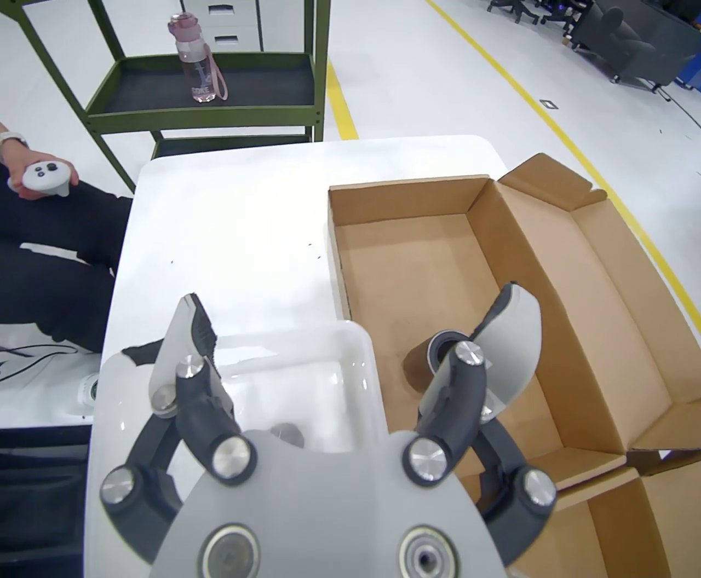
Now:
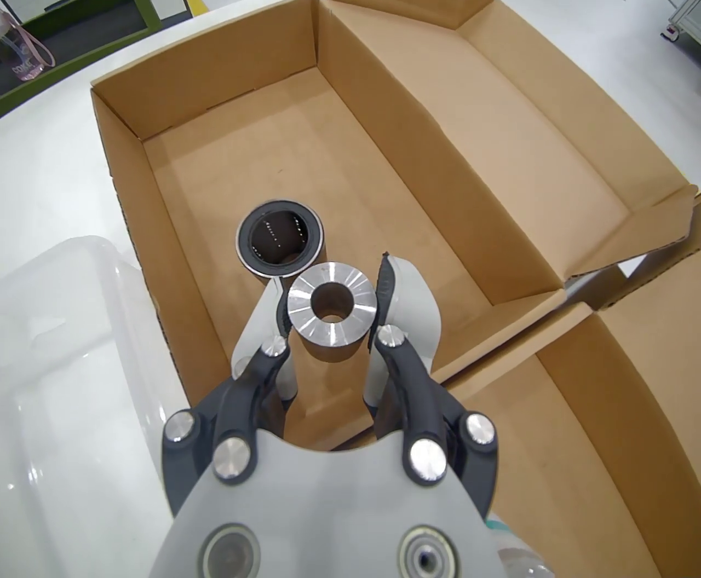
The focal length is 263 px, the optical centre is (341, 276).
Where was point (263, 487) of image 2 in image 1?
on the gripper
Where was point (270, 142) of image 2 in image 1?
[424, 260]
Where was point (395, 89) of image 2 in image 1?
[536, 271]
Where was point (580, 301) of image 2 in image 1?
[632, 466]
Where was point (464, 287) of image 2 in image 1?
[544, 423]
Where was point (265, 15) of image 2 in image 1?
[455, 182]
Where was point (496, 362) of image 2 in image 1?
[575, 493]
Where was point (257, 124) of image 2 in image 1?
[416, 243]
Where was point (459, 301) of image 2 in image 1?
[539, 434]
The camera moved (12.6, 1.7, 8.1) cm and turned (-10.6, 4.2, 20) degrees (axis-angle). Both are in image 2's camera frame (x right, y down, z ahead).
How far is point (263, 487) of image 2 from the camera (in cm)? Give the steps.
Match in image 1: it moves with the camera, so can't triangulate
Depth by eye ≈ 5.2 cm
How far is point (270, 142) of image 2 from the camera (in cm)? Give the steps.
Match in image 1: (424, 260)
Lens distortion: small
Corrected for the turn = (424, 260) rotated by (10.6, -4.2, -20) degrees = (387, 187)
Disparity in x = 387 - 270 = 117 px
Pixels from centre = 387 - 341 = 46 px
Depth = (focal length · move right - pixels from centre · move ahead) / disparity = (263 · 12.6 - 46 · 8.1) / 117 = (3313.8 - 372.6) / 117 = 2941.2 / 117 = 25.1 cm
